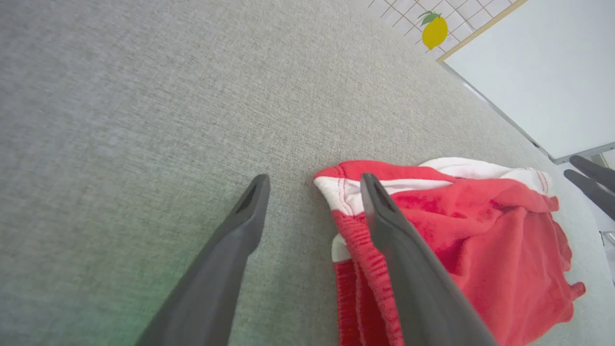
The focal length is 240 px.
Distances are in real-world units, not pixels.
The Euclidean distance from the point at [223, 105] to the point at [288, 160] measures 4.5 centimeters.
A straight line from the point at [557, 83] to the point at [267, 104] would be 132.5 centimeters long.
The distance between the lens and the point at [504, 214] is 18.3 centimeters.
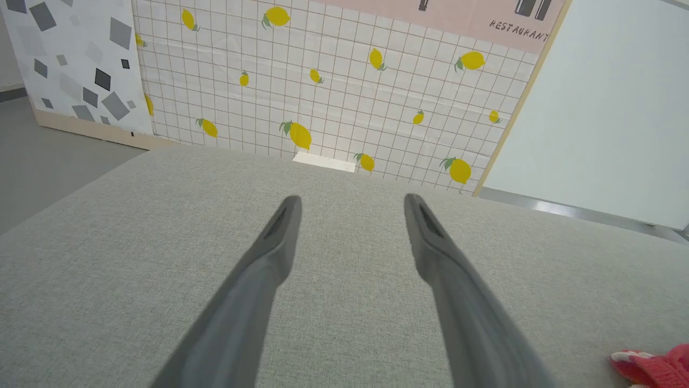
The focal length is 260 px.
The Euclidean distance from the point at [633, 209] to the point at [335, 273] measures 157.4 centimeters.
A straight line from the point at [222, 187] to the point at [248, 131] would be 66.1 centimeters long.
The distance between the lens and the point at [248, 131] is 95.3 centimeters.
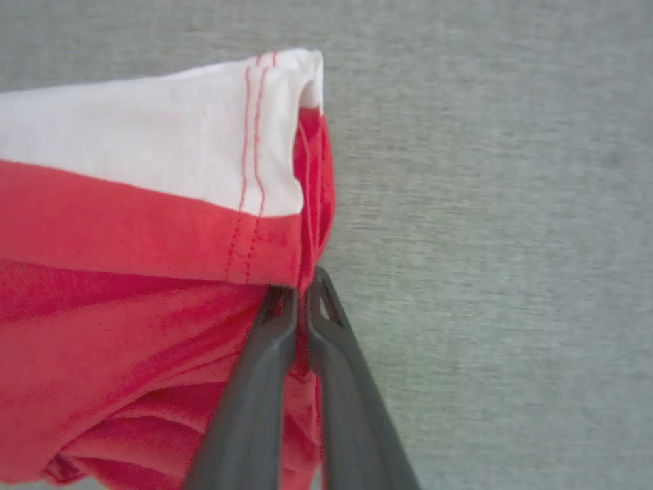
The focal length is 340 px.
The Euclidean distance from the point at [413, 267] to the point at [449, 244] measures 1.2 centimeters.
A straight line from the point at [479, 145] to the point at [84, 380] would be 13.6 centimeters long.
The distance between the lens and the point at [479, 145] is 10.0 centimeters.
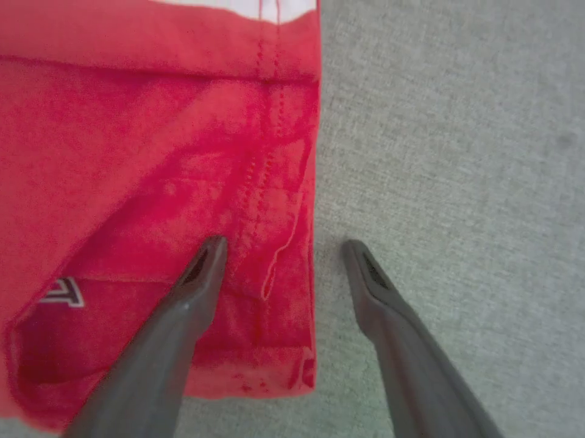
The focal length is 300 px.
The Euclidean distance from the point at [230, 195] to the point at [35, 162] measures 6.8 centimeters.
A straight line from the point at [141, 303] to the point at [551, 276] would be 14.0 centimeters long.
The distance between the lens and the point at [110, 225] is 9.6 centimeters.
